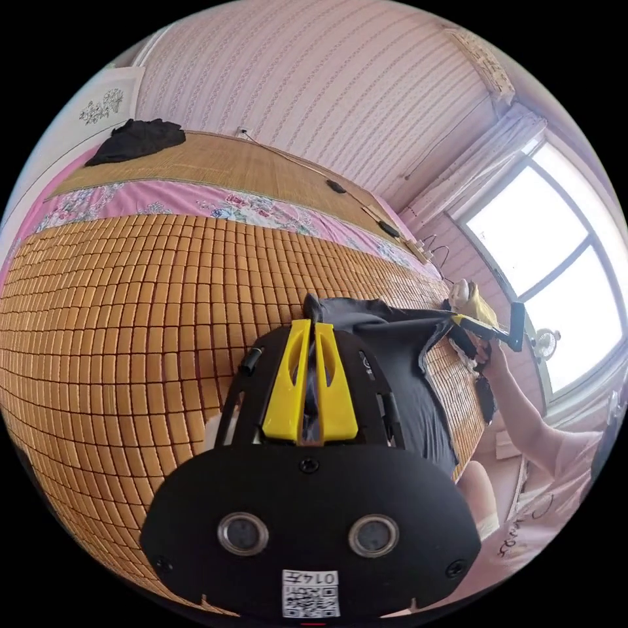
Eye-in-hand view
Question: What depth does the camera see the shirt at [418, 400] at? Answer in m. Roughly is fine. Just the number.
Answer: 0.35

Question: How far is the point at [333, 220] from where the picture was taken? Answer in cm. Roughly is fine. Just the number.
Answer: 58

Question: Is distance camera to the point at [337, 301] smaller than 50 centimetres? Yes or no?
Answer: Yes

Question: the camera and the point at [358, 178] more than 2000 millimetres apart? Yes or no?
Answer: No

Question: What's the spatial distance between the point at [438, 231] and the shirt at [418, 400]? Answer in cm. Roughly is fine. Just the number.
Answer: 165

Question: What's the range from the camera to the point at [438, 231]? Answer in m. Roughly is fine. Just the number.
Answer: 1.34

